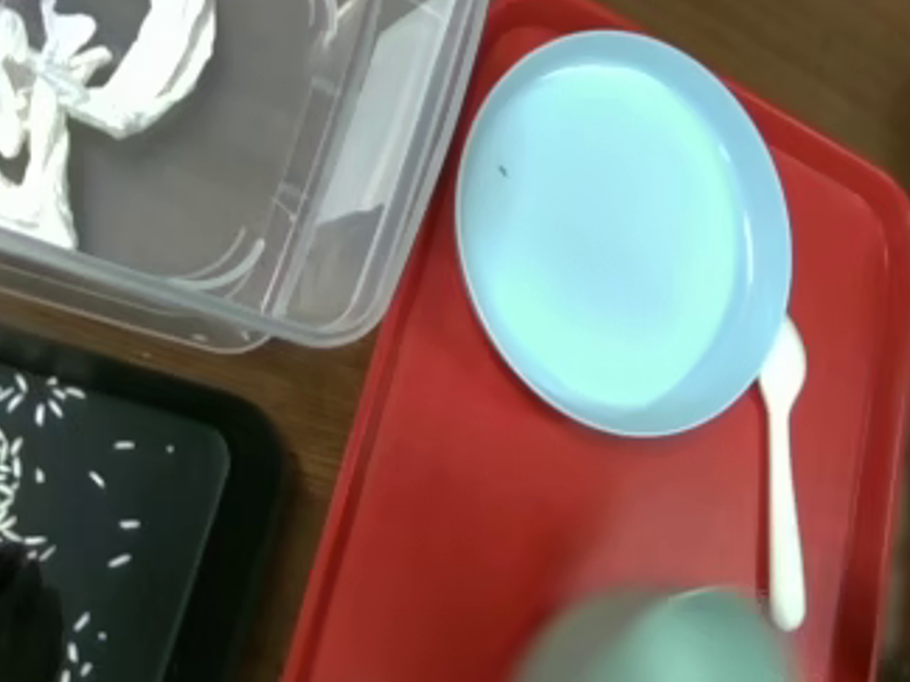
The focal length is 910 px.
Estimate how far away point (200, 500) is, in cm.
32.5
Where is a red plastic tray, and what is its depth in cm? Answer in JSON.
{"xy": [509, 509], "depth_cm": 38.3}
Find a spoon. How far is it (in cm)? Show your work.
Location: (785, 366)
Endpoints: (782, 326), (782, 627)
Span in the image = 627 - 326 = 301 px
Physical span ≈ 14.6 cm
Distance from the camera = focal length × physical span / span in the image = 910 × 14.6 / 301 = 44.1 cm
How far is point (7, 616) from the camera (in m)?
0.087
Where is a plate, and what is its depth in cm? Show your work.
Location: (622, 211)
Endpoints: (624, 32), (624, 433)
Span in the image = 433 - 32 = 401 px
Physical span ≈ 18.7 cm
Distance from the camera = focal length × physical span / span in the image = 910 × 18.7 / 401 = 42.4 cm
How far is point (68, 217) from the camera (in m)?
0.304
